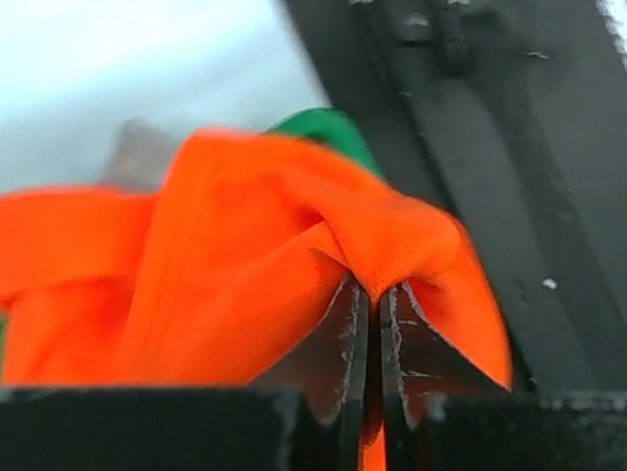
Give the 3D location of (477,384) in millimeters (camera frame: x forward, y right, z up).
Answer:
(79, 22, -20)

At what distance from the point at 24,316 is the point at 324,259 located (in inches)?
5.70

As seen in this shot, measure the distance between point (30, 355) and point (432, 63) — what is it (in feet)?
0.767

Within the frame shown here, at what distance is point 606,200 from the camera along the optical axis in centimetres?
30.6

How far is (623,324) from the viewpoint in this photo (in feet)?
1.026

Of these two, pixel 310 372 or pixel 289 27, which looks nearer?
pixel 310 372

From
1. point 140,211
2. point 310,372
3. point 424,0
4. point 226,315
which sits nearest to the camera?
point 310,372

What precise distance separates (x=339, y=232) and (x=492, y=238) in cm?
20.4

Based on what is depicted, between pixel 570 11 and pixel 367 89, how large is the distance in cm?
11.7

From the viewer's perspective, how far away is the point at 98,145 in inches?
13.91

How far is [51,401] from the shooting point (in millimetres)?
37

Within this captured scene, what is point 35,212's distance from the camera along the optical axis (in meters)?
0.238

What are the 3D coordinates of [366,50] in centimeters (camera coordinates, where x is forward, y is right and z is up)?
(32.7, 3.0, 10.4)

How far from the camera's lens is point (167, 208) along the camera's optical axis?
0.625 ft

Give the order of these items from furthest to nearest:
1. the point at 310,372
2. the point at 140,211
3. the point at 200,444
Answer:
1. the point at 140,211
2. the point at 310,372
3. the point at 200,444

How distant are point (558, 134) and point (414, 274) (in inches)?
8.48

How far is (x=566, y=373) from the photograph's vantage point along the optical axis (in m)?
0.321

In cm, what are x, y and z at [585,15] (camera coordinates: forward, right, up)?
(29.5, 14.5, 11.8)

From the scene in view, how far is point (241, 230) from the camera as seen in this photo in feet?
0.573

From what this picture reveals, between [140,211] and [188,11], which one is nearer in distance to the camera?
[140,211]

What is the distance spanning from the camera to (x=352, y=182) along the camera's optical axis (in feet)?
0.553

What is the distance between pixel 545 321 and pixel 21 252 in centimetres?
25.8
